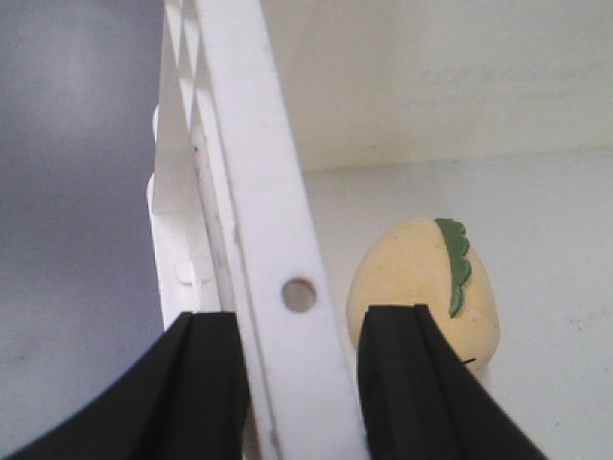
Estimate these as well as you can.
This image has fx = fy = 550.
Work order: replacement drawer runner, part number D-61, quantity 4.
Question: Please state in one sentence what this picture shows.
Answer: The picture shows two dark gripper fingers near the white edge of a drawer or similar compartment, with a rounded tan object bearing a green strip lying on the pale surface inside.

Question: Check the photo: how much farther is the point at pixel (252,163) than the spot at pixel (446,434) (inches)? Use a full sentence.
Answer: Behind the spot at pixel (446,434), at a greater camera distance, sits the point at pixel (252,163), by 1.2 inches.

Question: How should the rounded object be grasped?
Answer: Gently, from opposite sides.

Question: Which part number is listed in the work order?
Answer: The part number listed is D-61.

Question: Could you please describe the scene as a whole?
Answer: A white, frame-like edge with a round hole runs down the image, separating a plain grey area on the left from a pale interior on the right. A rounded tan item with a jagged green strip rests on the pale surface. Two black gripper fingers extend into view from the bottom.

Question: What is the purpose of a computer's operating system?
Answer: An operating system manages the computer's hardware and provides services for running programs.

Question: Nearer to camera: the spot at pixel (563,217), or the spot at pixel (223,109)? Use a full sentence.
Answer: In the comparison between the spot at pixel (563,217) and the spot at pixel (223,109), the closer to the camera is the spot at pixel (223,109).

